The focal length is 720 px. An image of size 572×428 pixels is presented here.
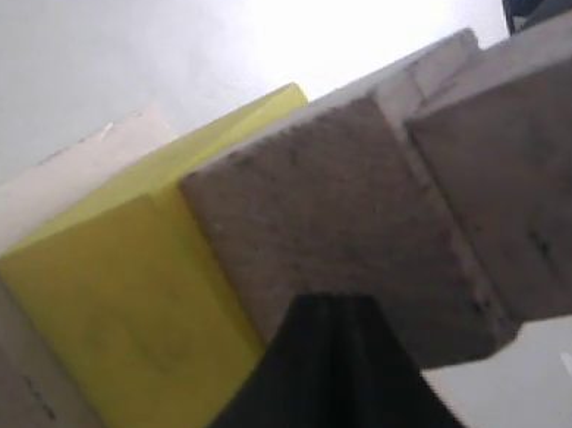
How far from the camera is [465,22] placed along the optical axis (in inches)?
24.37

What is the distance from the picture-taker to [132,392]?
17.6 centimetres

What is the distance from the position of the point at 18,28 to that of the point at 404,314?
226 mm

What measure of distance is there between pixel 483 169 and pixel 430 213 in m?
0.011

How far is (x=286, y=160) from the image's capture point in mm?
125

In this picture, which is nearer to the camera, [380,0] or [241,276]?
[241,276]

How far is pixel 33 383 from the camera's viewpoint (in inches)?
7.07

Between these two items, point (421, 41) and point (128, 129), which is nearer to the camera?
point (128, 129)

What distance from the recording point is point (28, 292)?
0.174 m

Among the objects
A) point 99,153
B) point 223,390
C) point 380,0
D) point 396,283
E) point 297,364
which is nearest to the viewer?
point 297,364

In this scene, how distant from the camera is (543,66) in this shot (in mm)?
103

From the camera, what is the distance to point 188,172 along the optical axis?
0.143 m

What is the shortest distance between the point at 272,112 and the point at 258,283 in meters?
0.045

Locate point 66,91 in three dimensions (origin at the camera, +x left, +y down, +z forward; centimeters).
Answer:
(9.0, -5.1, 30.2)

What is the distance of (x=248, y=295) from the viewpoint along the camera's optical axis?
0.486 ft

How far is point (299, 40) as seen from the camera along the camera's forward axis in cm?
43.0

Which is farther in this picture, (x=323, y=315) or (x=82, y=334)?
(x=82, y=334)

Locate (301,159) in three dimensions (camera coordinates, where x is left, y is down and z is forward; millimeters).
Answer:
(-3, -9, 123)

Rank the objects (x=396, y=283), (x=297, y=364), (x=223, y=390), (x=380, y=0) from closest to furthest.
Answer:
1. (x=297, y=364)
2. (x=396, y=283)
3. (x=223, y=390)
4. (x=380, y=0)

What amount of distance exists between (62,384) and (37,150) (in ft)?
0.423

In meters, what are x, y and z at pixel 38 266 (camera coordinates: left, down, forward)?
(0.055, 0.011, 0.167)

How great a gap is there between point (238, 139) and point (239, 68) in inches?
9.28

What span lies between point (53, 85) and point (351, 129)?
0.701 ft
